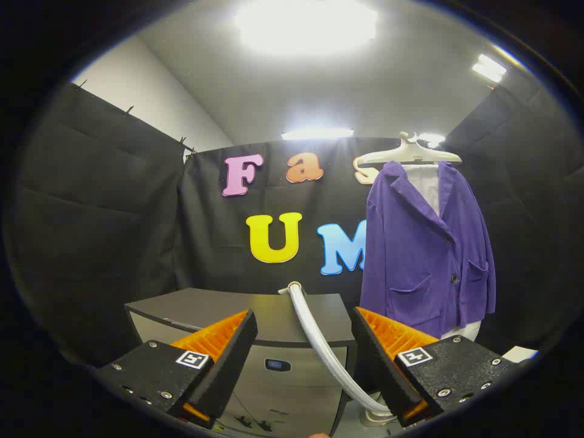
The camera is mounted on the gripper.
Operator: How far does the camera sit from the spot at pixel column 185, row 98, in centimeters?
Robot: 161.3
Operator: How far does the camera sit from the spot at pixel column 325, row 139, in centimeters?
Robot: 125.9
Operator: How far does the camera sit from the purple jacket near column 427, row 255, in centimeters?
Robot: 41.5
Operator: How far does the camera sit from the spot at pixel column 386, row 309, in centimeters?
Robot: 40.6
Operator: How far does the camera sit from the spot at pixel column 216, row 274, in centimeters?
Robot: 100.7
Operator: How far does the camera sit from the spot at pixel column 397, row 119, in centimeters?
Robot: 251.7
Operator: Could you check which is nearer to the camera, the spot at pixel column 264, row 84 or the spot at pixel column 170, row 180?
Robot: spot at pixel column 170, row 180
